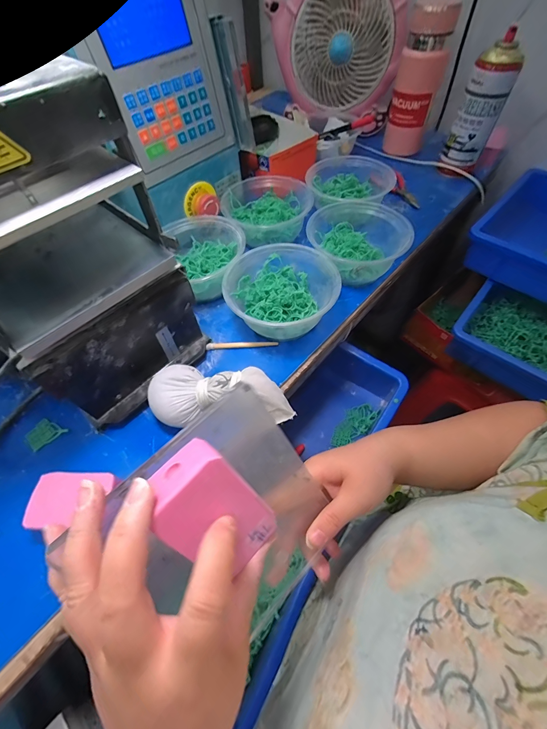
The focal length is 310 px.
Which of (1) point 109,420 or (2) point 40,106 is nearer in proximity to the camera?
(2) point 40,106

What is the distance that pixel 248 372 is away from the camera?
1.050 ft

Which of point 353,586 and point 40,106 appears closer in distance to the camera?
point 40,106

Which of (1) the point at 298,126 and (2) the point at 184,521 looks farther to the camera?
(1) the point at 298,126

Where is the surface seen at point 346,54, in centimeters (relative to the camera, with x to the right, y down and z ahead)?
(13.3, -56.7, 56.5)

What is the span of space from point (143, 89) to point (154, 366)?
0.305 metres

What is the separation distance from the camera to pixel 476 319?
23.93 inches

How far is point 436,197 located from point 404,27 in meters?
0.302

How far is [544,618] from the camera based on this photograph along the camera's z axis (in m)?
0.150

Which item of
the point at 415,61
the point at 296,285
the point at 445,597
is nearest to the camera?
the point at 445,597

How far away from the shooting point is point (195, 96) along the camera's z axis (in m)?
0.380

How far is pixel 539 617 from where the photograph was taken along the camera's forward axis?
0.152 meters

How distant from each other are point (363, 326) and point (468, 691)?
110.5 cm

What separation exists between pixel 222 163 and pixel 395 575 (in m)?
0.521

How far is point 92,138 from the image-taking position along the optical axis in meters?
0.185

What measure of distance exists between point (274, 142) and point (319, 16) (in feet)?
0.683

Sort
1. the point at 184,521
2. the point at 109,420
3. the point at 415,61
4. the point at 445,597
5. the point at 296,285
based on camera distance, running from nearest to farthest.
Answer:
the point at 184,521 < the point at 445,597 < the point at 109,420 < the point at 296,285 < the point at 415,61

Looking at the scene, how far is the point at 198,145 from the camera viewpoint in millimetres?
401

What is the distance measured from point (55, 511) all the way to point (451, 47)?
3.139ft

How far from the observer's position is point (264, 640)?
0.334m

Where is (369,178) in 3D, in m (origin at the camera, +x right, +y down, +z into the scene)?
(0.162, -0.313, 0.521)

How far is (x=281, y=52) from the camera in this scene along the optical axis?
0.604m

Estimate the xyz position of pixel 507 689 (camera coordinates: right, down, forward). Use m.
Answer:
(0.107, 0.149, 0.142)
